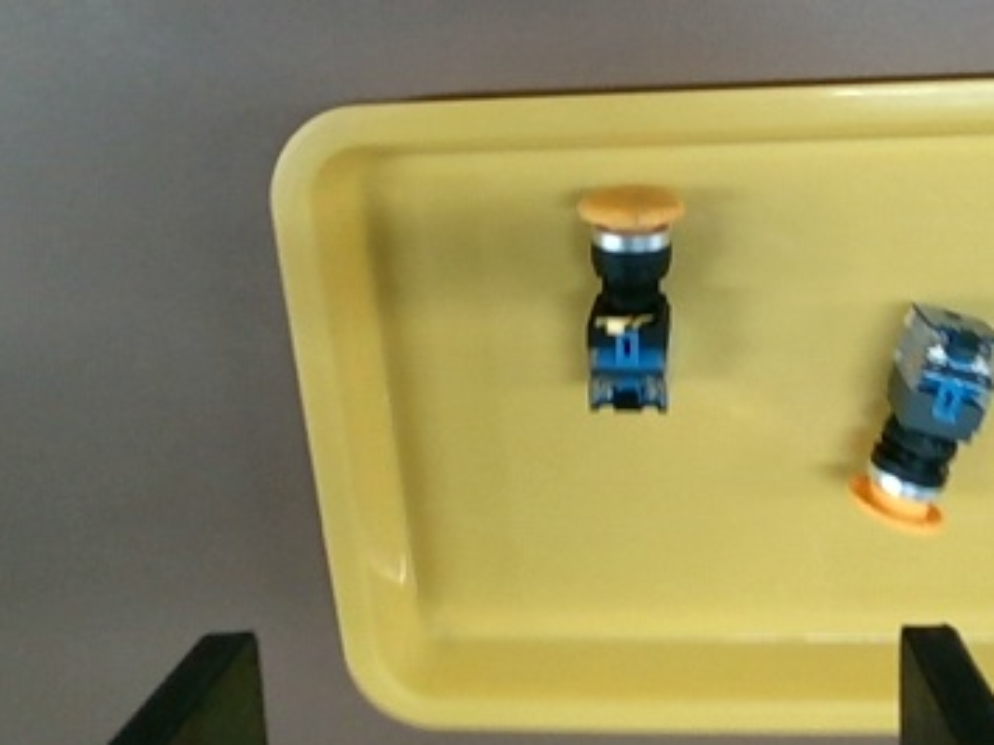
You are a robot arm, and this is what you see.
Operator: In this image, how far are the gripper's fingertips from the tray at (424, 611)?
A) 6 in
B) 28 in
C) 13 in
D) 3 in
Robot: C
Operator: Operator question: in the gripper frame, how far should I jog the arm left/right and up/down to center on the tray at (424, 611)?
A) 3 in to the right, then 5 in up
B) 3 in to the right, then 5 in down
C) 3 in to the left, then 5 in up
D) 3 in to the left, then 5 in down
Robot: D
